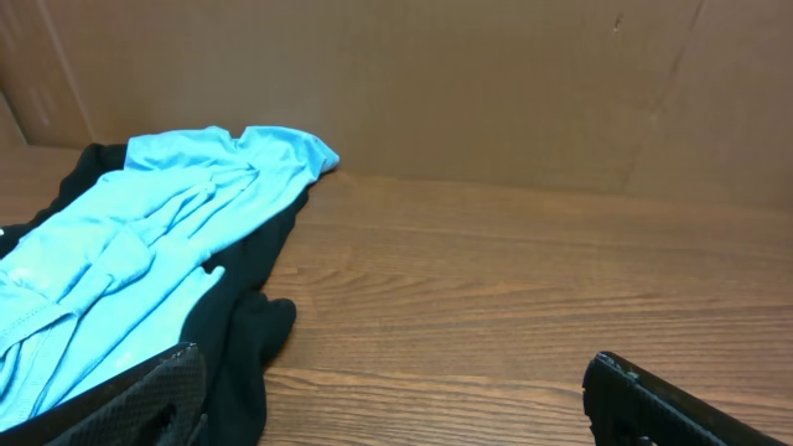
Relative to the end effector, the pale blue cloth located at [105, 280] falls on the left.
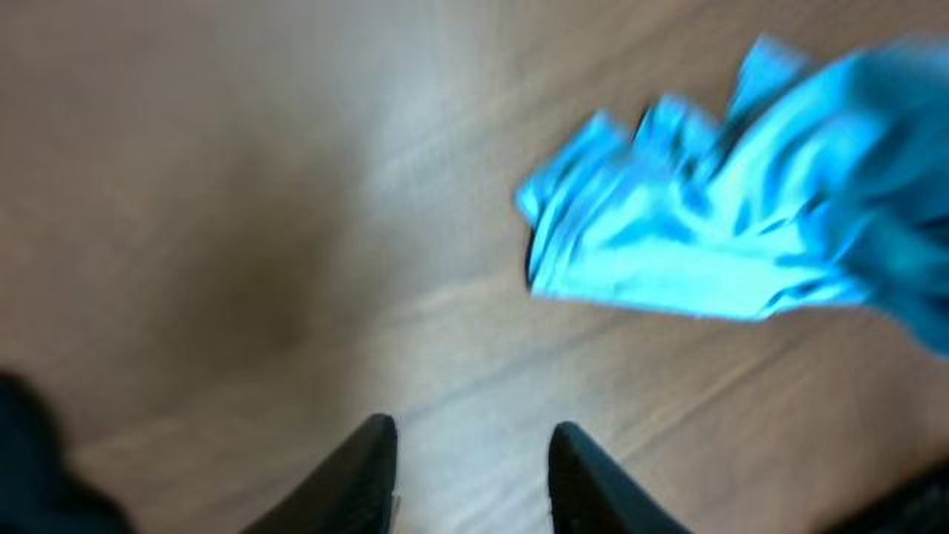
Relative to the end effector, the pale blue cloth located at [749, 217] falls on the right.
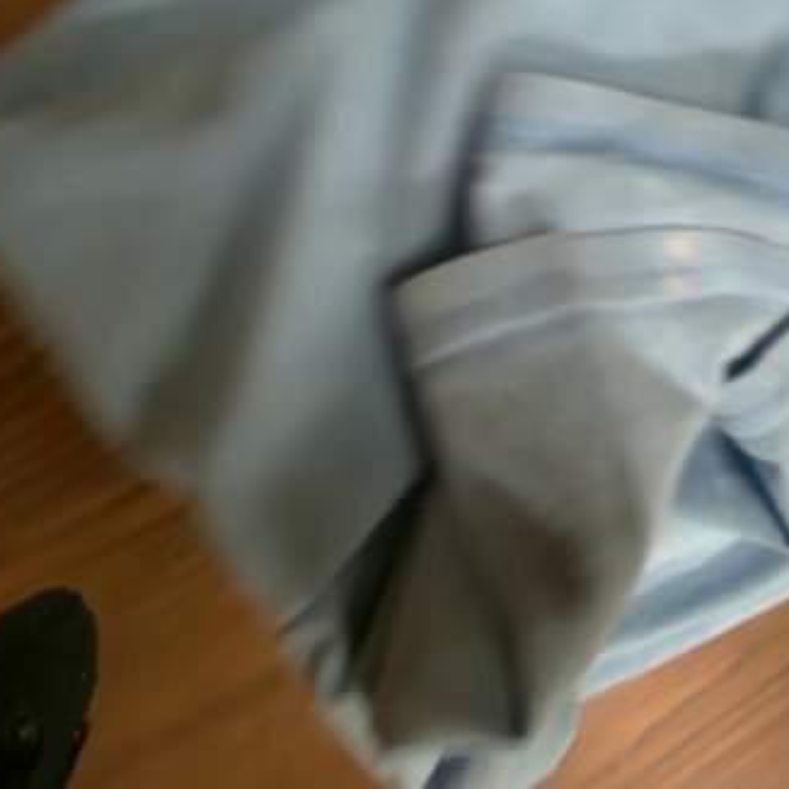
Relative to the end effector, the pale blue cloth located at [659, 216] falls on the right.
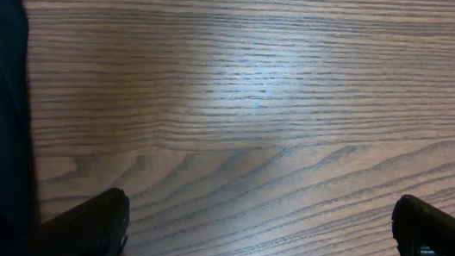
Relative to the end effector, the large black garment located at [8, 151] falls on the left.
